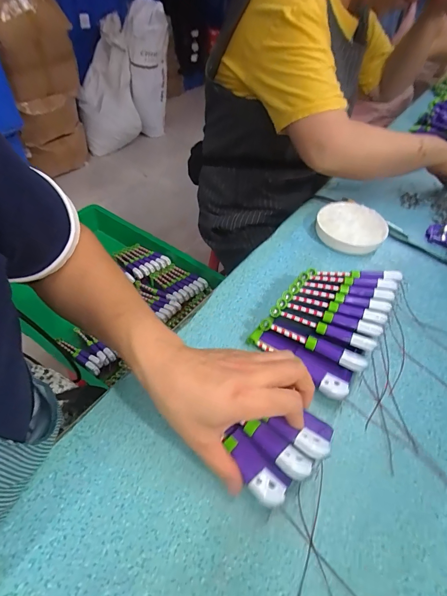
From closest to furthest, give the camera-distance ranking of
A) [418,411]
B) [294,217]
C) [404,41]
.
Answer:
1. [418,411]
2. [294,217]
3. [404,41]

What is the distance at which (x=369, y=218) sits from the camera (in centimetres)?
53.1

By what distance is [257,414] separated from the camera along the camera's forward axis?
0.257 meters

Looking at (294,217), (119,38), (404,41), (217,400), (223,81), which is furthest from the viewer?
(119,38)

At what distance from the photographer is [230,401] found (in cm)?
25.0

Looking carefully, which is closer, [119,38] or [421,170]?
[421,170]

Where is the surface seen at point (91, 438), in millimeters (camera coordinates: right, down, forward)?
(-125, 133, 309)

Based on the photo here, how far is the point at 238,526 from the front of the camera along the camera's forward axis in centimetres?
26.9

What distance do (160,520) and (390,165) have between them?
0.633m

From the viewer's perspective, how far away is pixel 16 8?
5.398 feet

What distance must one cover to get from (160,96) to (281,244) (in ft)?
7.733

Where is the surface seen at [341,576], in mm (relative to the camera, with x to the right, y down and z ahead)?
(92, 216, 252)

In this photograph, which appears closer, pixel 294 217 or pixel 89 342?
pixel 294 217

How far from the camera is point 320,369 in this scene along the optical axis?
349 mm

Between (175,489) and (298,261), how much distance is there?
34.4 centimetres

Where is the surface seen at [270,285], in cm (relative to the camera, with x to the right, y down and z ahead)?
(6.5, -1.7, 45.5)

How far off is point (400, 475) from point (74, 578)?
0.288 m

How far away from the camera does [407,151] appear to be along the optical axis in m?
0.560

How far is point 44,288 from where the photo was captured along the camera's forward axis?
338 mm

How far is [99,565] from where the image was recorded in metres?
0.249

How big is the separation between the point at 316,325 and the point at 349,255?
18.6 cm

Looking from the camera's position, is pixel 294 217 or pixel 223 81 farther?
pixel 223 81

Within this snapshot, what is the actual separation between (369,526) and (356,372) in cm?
13.5
